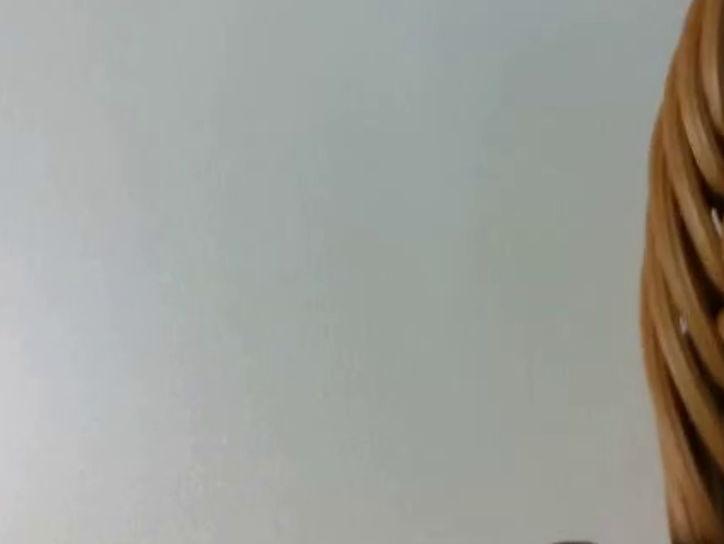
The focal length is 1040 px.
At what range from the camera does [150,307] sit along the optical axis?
0.674 ft

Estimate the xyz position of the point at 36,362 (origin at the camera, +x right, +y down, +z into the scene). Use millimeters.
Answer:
(-64, 18, 209)

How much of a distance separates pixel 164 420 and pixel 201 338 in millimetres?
17

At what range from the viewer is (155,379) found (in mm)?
204

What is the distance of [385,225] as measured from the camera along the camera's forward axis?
198 mm

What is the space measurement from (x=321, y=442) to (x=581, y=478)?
0.161ft

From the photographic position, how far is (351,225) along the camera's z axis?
199mm

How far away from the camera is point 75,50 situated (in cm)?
21.3

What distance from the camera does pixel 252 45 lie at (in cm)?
20.6

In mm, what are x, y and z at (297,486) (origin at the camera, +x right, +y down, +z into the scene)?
(-12, 41, 197)

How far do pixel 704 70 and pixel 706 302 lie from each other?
1.12 inches

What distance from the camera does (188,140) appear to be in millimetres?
207

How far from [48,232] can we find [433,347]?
0.080m

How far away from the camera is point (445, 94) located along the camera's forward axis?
0.198 metres

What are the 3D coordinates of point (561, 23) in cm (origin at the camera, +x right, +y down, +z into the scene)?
(3.7, -4.6, 19.5)

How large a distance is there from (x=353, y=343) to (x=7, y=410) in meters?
0.070

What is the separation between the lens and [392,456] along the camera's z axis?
195mm

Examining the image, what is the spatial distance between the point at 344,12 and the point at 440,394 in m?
0.075
